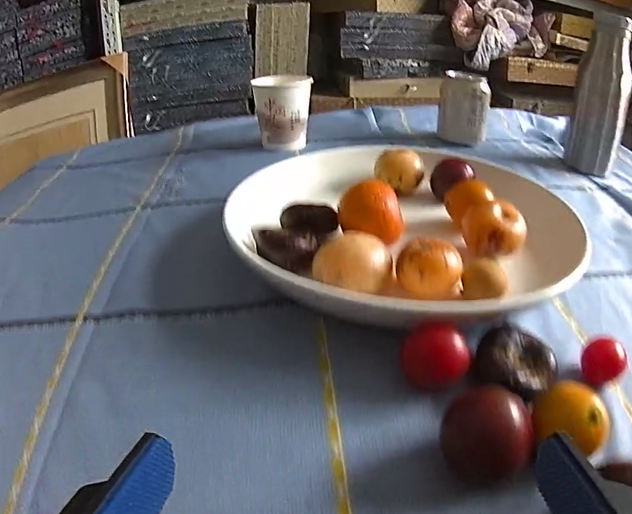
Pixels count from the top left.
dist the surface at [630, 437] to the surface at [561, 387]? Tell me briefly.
It comes to 63mm.
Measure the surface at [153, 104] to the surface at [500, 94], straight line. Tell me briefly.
Best guess: 1108mm.
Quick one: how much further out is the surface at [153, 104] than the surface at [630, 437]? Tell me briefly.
1120mm more distance.
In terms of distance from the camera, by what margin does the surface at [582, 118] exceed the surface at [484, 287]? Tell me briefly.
Roughly 229mm.
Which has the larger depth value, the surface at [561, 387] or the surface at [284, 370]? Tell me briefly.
The more distant is the surface at [284, 370].
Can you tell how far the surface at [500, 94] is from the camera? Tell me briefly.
It's about 1330mm away.
